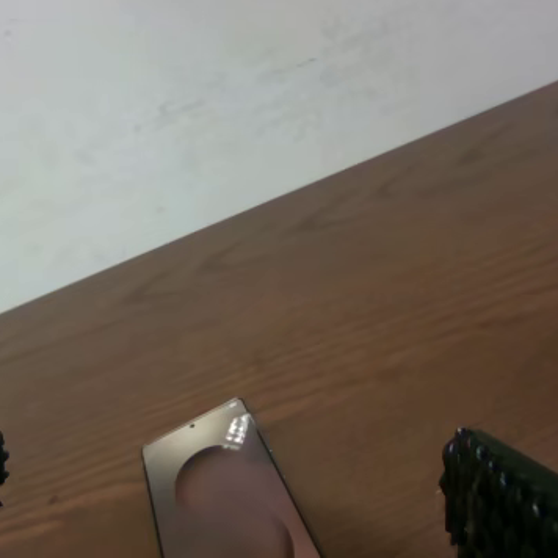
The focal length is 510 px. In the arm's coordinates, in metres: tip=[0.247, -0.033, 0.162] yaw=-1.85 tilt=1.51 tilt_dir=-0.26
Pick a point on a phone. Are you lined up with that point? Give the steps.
Phone: at (228, 516)
Going straight down, the gripper lands: below the picture
Offset right in the picture ≈ -0.054 m
Offset up in the picture ≈ 0.112 m
Picture right, in the arm's axes = (cos(yaw), sin(yaw)) = (cos(-1.85), sin(-1.85)) = (-0.276, -0.961)
Picture up, in the arm's axes = (-sin(yaw), cos(yaw)) = (0.961, -0.276)
Move = offset right × picture right + offset up × picture up = -0.054 × (-0.276, -0.961) + 0.112 × (0.961, -0.276) = (0.123, 0.021) m
Target = tip + move = (0.247, -0.033) + (0.123, 0.021) = (0.370, -0.012) m
Length of the move = √(0.123² + 0.021²) = 0.125 m
Lined up (within 0.02 m)? 0.125 ≥ 0.02, so no
